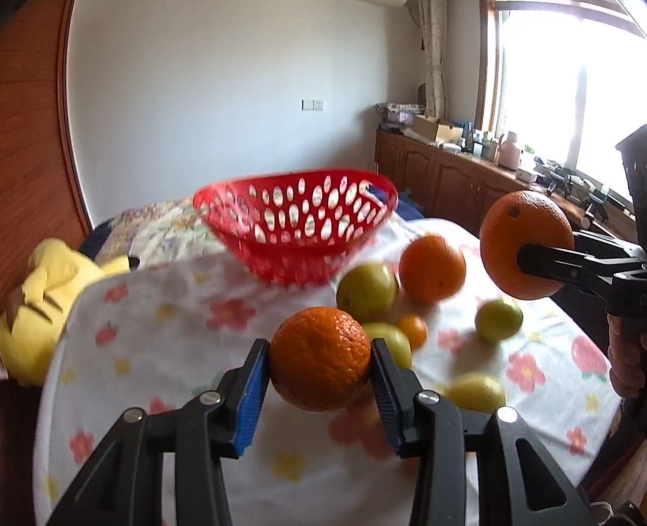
Tell me the distance from the camera to the red basket at (295, 231). In cm, please. No need to be exact. Don't use digits.
Forty-two centimetres
So how far away from us is point (193, 82) in this picture (cm)? No need to be exact. Don't use digits.
One hundred forty-five centimetres
What distance is point (471, 211) from the camera at (cm)? No need to be exact. Don't use digits.
One hundred forty-two centimetres
Report the depth value at point (480, 401). In cm, please. No need to be exact. Don't use digits.
Fifteen centimetres
Am I right that point (118, 325) is closer to the camera than point (181, 188), or not? True or false?
True
How much distance separates the camera from point (222, 406) (cm)? No need to be exact. Don't use digits.
Seven centimetres
What's the camera depth reading for point (515, 128) (cm)? No need to be exact. Don't use digits.
One hundred thirty-eight centimetres
